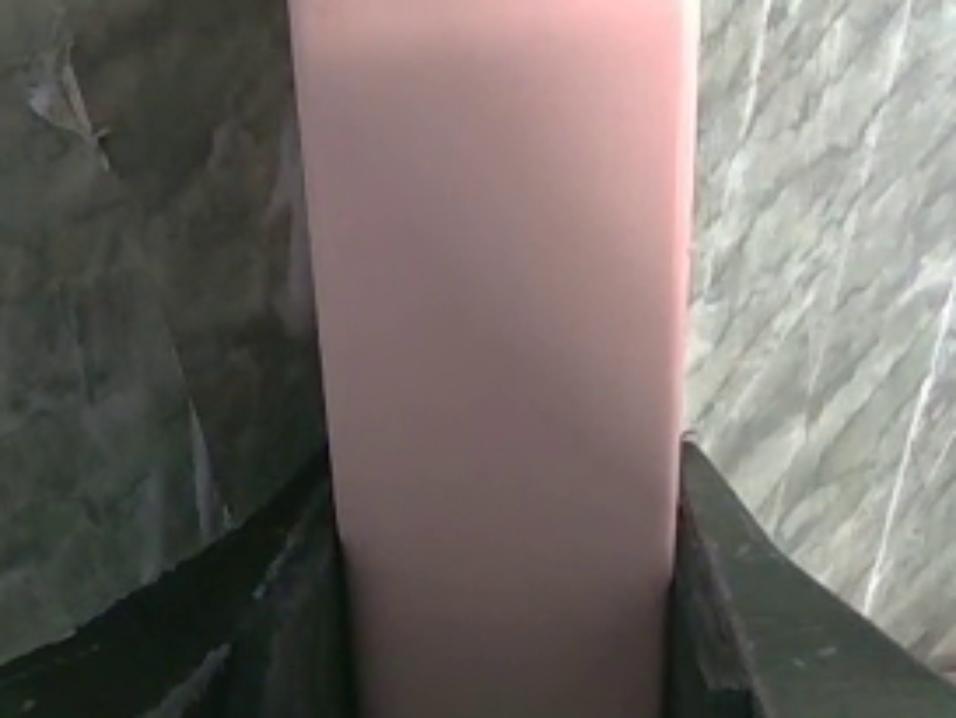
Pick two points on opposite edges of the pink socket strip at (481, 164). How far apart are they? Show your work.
True size ~ 2.5 cm
Opposite edges: (306, 164), (688, 164)
Size in the image = 688 - 306 = 382 px
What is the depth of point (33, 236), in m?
0.116
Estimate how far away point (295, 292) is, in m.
0.138
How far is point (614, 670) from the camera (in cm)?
11.1
